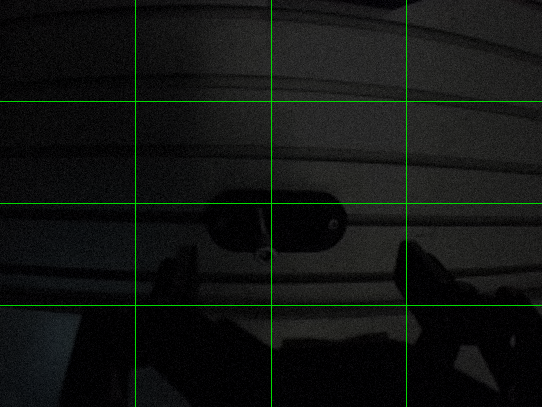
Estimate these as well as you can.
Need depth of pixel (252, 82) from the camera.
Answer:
28.4cm
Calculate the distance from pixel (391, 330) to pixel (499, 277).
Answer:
12.5cm
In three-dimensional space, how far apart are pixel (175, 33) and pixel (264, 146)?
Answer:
10.3cm
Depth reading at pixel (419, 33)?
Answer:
28.6cm
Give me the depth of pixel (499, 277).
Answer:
36.0cm
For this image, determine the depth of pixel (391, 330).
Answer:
34.8cm
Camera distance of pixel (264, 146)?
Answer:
29.8cm
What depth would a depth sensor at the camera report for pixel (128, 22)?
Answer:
25.6cm
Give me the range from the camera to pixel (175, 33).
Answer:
26.3cm
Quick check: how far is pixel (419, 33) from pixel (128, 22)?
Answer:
21.5cm
